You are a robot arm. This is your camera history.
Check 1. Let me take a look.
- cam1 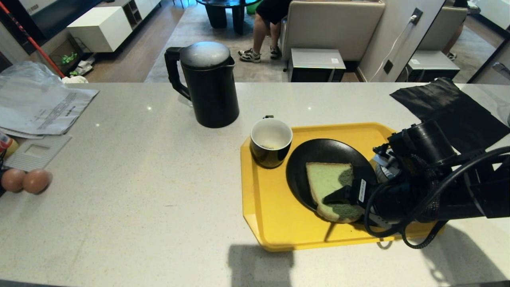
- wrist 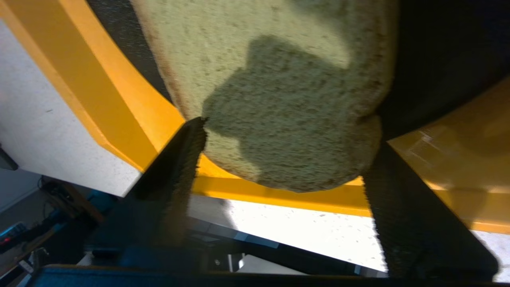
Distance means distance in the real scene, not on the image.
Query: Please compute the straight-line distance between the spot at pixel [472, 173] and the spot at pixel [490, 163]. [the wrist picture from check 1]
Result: 0.008 m
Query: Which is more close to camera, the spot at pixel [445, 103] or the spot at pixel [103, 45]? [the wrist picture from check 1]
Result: the spot at pixel [445, 103]
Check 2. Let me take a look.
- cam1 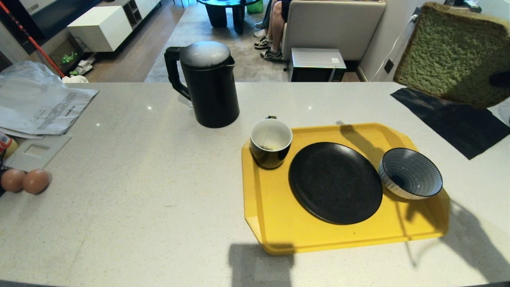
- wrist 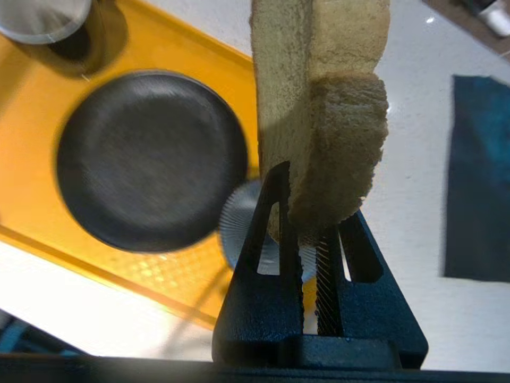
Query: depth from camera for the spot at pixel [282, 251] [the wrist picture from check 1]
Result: 0.448 m
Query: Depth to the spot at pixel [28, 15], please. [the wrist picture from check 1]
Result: 0.173 m
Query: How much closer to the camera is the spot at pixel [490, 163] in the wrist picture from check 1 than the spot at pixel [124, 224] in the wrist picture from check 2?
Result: 0.241 m
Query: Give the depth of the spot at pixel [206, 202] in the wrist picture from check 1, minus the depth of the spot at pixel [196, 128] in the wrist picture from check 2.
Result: -0.113 m
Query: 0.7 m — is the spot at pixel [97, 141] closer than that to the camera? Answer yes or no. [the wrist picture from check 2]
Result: yes
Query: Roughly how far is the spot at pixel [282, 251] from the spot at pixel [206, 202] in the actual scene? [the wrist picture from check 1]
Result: 0.254 m
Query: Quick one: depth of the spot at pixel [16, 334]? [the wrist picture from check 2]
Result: 0.340 m
